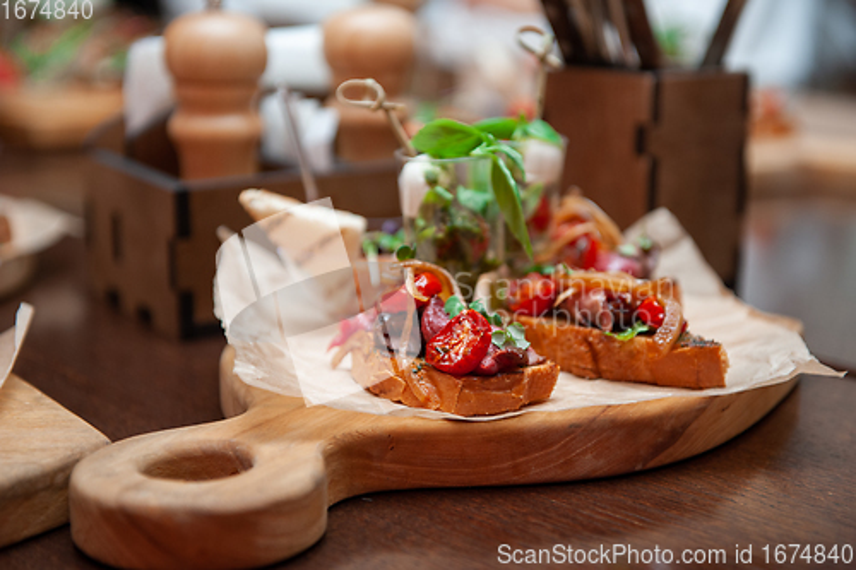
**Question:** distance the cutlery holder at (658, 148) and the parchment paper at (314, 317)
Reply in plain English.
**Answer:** The real-world distance between the cutlery holder at (658, 148) and the parchment paper at (314, 317) is approximately 215 mm.

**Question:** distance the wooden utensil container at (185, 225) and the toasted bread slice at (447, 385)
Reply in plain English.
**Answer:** The real-world distance between the wooden utensil container at (185, 225) and the toasted bread slice at (447, 385) is approximately 199 mm.

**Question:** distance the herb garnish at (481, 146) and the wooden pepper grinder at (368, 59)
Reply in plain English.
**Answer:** The real-world distance between the herb garnish at (481, 146) and the wooden pepper grinder at (368, 59) is approximately 174 mm.

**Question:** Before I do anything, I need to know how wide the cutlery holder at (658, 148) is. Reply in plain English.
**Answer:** The cutlery holder at (658, 148) measures 99 mm across.

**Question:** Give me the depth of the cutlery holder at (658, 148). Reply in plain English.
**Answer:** The camera is separated from the cutlery holder at (658, 148) by 719 mm.

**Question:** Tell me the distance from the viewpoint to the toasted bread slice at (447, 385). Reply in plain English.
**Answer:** The distance between the camera and the toasted bread slice at (447, 385) comes out to 544 mm.

